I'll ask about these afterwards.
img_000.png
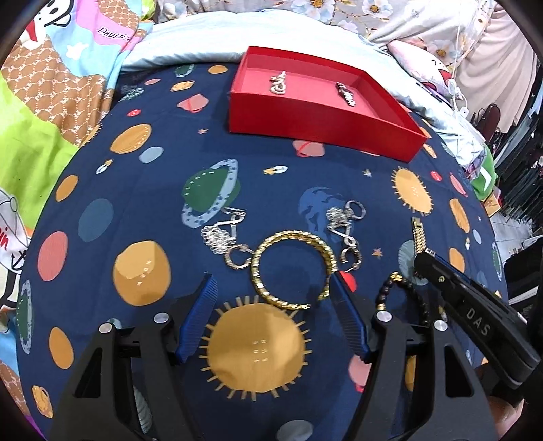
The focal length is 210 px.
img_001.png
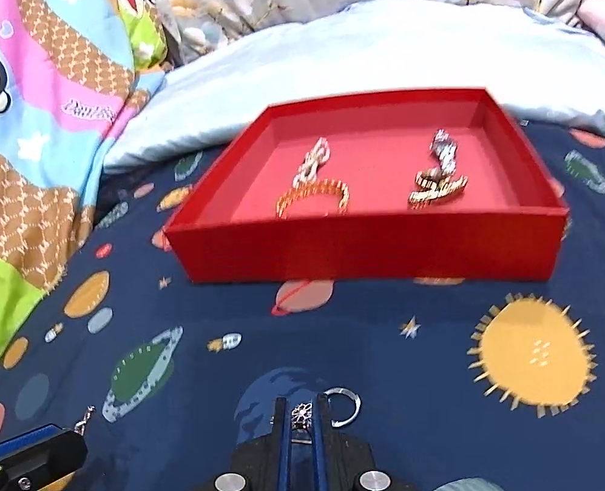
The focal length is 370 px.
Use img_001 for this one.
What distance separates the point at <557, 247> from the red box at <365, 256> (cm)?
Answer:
11.1 cm
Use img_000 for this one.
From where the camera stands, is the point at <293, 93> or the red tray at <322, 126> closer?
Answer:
the red tray at <322, 126>
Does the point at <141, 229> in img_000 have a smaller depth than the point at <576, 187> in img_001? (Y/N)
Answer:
Y
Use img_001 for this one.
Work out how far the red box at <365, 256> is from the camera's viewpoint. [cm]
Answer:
21.1 cm
